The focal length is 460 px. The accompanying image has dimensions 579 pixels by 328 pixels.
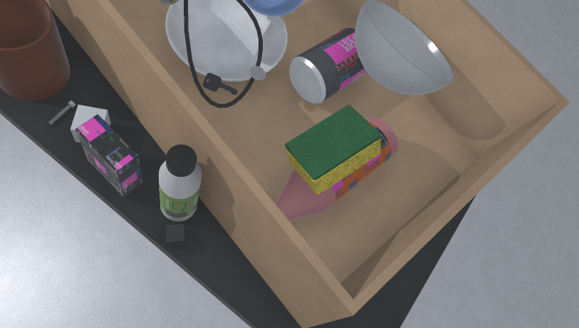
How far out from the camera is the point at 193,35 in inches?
26.58

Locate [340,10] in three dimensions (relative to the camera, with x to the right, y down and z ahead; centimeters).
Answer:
(8.6, -25.9, 77.2)

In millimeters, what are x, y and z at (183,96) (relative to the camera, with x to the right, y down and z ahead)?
(-105, -66, 448)

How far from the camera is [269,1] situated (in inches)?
26.99

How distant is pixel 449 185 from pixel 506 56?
0.614 feet

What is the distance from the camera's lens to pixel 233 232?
554 mm

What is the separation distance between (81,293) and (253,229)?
1.04 m

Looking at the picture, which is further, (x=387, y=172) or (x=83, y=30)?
(x=387, y=172)

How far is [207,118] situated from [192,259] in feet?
0.65

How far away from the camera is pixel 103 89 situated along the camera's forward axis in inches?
24.24

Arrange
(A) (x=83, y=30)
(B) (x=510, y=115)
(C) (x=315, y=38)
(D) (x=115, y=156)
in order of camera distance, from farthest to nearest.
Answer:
(C) (x=315, y=38) → (B) (x=510, y=115) → (A) (x=83, y=30) → (D) (x=115, y=156)

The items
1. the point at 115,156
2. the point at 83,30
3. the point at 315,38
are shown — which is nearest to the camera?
the point at 115,156

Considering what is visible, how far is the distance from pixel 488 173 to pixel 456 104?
0.740ft

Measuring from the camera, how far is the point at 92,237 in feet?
4.52

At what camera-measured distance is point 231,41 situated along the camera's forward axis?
2.258ft

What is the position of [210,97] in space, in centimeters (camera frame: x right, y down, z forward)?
(-11.2, -9.4, 64.7)

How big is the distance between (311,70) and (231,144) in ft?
0.49

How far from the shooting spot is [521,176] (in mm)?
1860

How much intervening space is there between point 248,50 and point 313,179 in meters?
0.27

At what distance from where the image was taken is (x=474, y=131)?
2.298 ft

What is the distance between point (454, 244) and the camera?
1.66m

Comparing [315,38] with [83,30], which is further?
[315,38]

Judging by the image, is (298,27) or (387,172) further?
(298,27)
